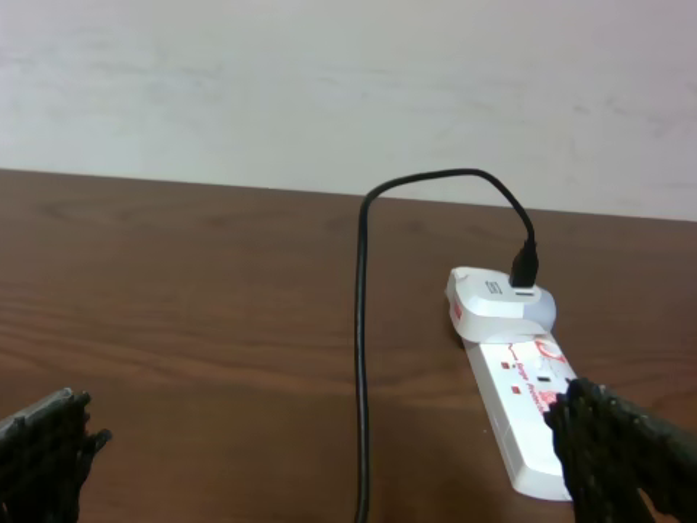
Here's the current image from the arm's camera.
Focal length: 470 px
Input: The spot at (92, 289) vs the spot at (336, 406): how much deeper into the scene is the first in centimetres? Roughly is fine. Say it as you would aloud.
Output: Eight centimetres.
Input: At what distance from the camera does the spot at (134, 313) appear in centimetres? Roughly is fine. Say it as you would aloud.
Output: Thirty-seven centimetres.
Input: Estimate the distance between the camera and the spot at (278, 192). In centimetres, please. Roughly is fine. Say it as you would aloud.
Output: Sixty centimetres.
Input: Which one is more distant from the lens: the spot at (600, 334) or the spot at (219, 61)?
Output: The spot at (219, 61).
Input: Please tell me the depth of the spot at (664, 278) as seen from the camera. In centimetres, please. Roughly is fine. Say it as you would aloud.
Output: Forty-nine centimetres.
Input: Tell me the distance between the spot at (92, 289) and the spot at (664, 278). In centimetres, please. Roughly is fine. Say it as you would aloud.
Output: Fifty-five centimetres.
